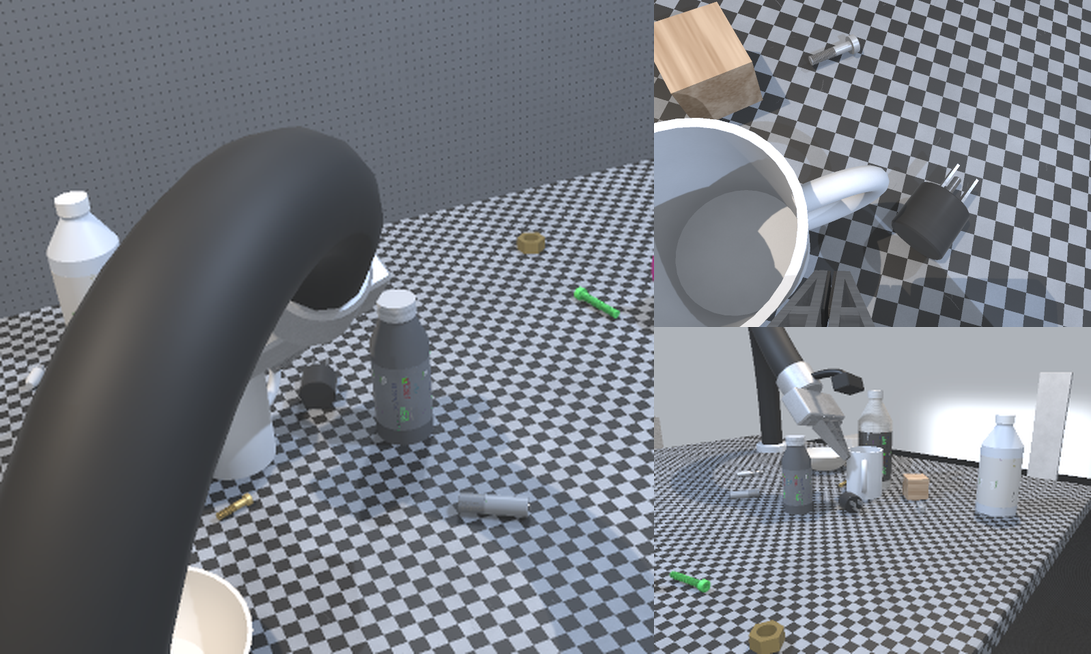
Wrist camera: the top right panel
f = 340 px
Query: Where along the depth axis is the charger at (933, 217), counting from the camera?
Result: 0.165 m.
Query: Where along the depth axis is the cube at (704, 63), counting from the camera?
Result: 0.161 m.
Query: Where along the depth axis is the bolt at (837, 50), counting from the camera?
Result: 0.210 m.
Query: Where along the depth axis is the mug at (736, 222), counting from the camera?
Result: 0.174 m.
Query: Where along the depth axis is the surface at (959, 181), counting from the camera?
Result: 0.193 m.
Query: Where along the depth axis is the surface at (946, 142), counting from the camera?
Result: 0.212 m.
